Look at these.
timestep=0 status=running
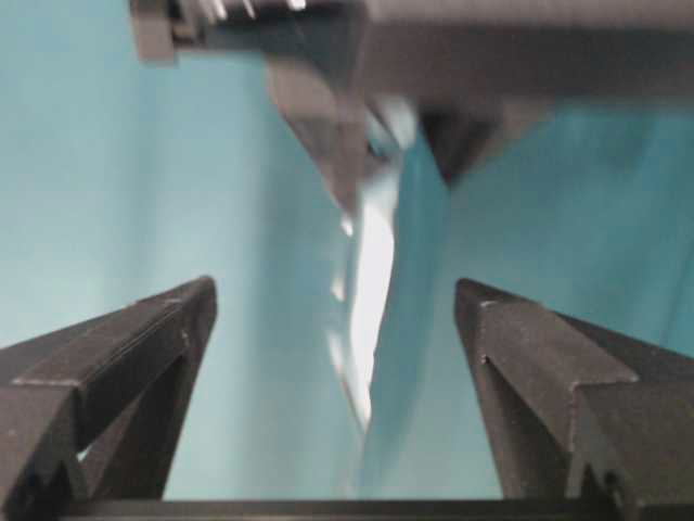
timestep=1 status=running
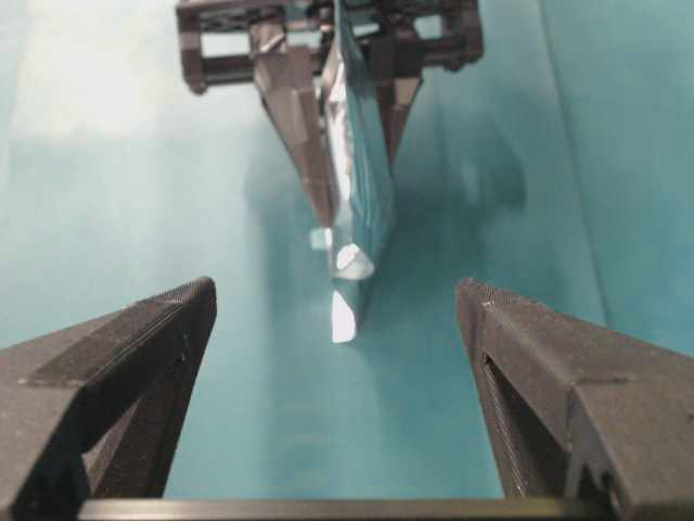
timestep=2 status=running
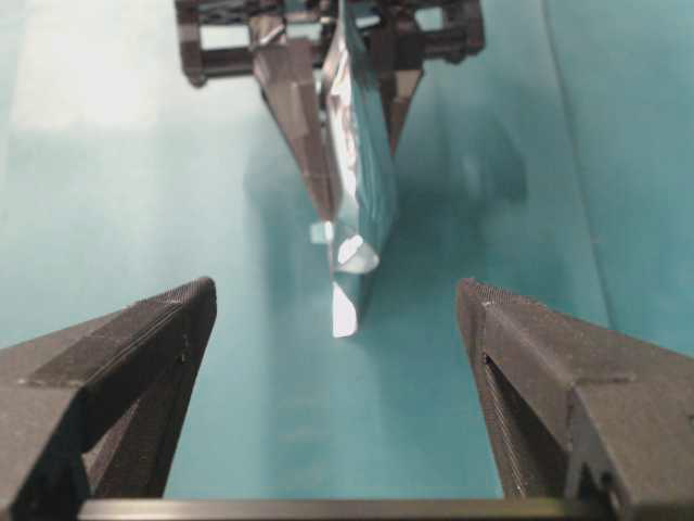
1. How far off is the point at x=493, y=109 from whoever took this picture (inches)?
16.6
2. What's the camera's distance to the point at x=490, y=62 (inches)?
17.0
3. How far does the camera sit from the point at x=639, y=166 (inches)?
16.1
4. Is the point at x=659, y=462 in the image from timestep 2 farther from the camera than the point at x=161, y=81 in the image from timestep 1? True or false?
false
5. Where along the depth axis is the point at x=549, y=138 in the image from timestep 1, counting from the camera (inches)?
16.4
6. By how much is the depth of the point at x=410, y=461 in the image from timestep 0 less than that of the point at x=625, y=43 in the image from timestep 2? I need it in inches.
3.0
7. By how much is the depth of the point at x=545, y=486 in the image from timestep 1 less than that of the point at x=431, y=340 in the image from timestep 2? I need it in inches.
10.2
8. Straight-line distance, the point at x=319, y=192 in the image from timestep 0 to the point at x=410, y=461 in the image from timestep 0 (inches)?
5.9
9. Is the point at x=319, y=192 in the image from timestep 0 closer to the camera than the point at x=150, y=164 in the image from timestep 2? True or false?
true
